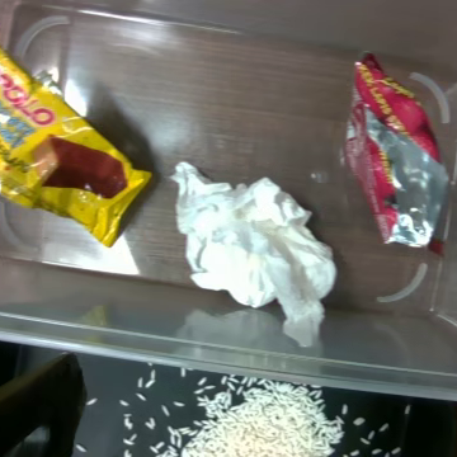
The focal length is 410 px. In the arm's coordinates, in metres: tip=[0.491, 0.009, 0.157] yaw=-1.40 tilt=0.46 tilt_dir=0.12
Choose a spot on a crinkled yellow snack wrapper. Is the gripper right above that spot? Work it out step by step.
Crinkled yellow snack wrapper: at (47, 163)
Going straight down, the gripper lands at: (279, 293)
Gap right in the image ≈ -0.120 m
Gap up in the image ≈ 0.066 m
Image right, in the arm's axes = (cos(yaw), sin(yaw)) = (cos(-1.40), sin(-1.40)) = (0.170, -0.985)
Image up, in the arm's axes = (-sin(yaw), cos(yaw)) = (0.985, 0.170)
Move = gap right × image right + gap up × image up = -0.120 × (0.170, -0.985) + 0.066 × (0.985, 0.170) = (0.045, 0.129) m
New position = tip + move = (0.491, 0.009) + (0.045, 0.129) = (0.536, 0.138) m
Length of the move = √(0.045² + 0.129²) = 0.137 m
Lined up (within 0.02 m)? 0.137 ≥ 0.02, so no
